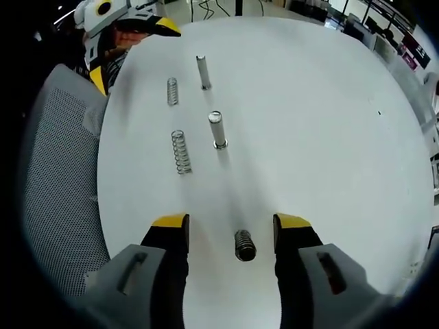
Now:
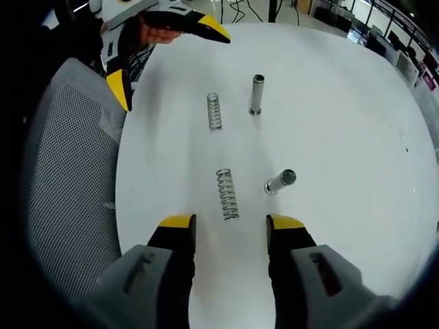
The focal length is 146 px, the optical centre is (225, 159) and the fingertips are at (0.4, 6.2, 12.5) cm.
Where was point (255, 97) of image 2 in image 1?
[204, 74]
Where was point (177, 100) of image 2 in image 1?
[145, 89]
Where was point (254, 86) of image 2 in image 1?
[199, 63]
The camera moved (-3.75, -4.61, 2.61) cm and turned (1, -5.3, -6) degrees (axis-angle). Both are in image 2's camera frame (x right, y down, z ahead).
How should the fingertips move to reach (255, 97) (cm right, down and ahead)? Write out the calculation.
In image 1: (204, 74)
Lens distortion: too large to triangulate
Estimated depth ≈ 16.1 cm
Right of the camera ≈ 3.6 cm
Down from the camera ≈ -7.3 cm
From the fingertips = (right, down, depth) − fingertips = (3.6, -7.3, 16.1) − (0.4, 6.2, 12.5) = (3.2, -13.5, 3.6) cm
If I closed now, would that point be between the fingertips? no
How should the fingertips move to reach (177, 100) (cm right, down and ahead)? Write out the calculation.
In image 1: (145, 89)
Lens distortion: too large to triangulate
Estimated depth ≈ 21.1 cm
Right of the camera ≈ -7.7 cm
Down from the camera ≈ -9.4 cm
From the fingertips = (right, down, depth) − fingertips = (-7.7, -9.4, 21.1) − (0.4, 6.2, 12.5) = (-8.1, -15.6, 8.6) cm
If I closed now, would that point be between the fingertips? no
